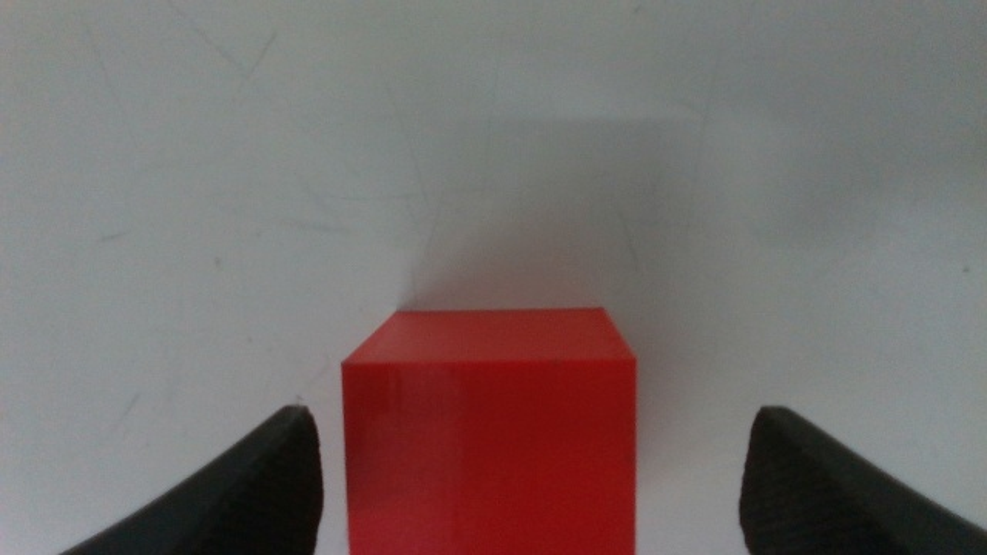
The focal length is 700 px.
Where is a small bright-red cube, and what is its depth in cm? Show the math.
Pixel: (489, 429)
Opposite edges: (344, 431), (636, 431)
Apparent size = 636 - 344 = 292 px
Physical size: about 4.9 cm
Depth = focal length * physical size / apparent size = 700 * 4.9 / 292 = 11.7 cm
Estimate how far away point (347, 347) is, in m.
0.170
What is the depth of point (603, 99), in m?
0.162
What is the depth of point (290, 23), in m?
0.160
